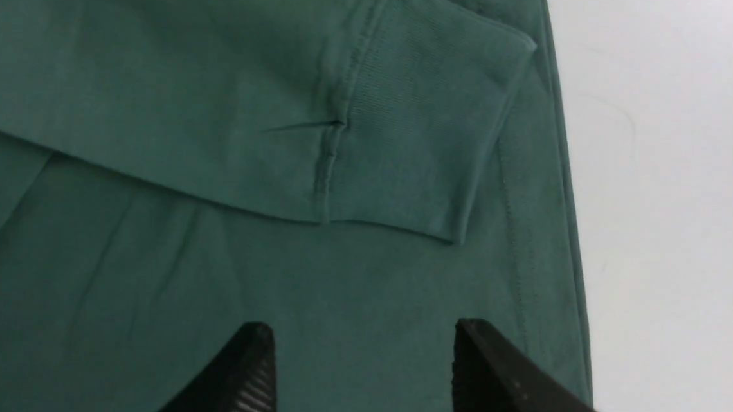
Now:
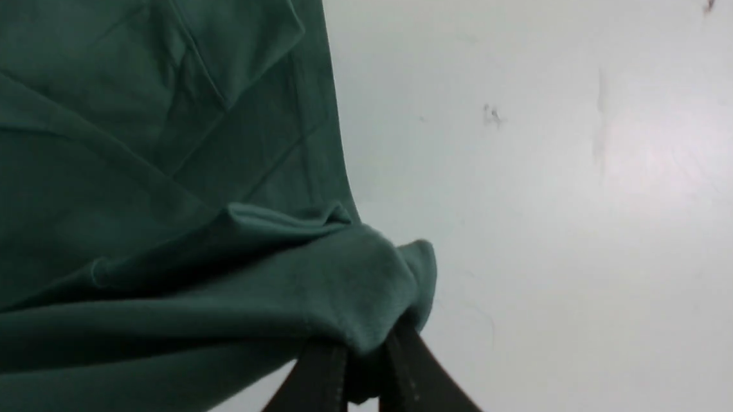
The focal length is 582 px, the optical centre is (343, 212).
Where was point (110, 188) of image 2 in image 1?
[72, 2]
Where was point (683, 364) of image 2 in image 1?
out of view
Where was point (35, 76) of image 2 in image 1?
out of view
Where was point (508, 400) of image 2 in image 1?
[646, 242]
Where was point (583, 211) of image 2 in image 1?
out of view
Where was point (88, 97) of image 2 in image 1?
out of view
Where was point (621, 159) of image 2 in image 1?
out of view
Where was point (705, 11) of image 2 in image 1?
out of view
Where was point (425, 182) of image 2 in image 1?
out of view
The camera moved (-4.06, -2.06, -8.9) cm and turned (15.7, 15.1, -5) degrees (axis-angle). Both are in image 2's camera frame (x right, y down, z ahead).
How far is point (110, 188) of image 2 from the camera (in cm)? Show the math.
In image 1: (72, 2)
Lens distortion: small
Corrected for the turn = (72, 2) rotated by (-15.7, -15.1, 5) degrees = (-101, 119)
Disparity in x = -101 - 110 = -211 px
Pixels from centre = -101 - 343 = -444 px
Depth = (focal length * move right - pixels from centre * move ahead) / disparity = (582 * (-4.06) - (-444) * (-8.9)) / (-211) = (-2362.92 - 3951.6) / (-211) = -6314.52 / (-211) = 29.9 cm
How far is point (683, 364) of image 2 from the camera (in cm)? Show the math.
In image 1: out of view, so can't triangulate
Estimated depth ≈ 34.2 cm
